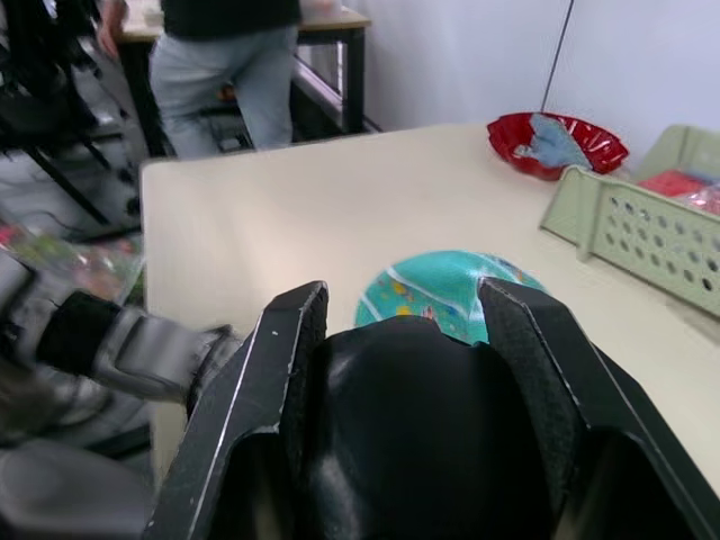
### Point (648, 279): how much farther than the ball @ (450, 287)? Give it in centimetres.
18.9cm

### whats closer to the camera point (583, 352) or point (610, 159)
Point (583, 352)

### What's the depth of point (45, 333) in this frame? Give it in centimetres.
30.7cm

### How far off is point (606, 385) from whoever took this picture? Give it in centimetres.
6.1cm

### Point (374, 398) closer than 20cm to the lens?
Yes

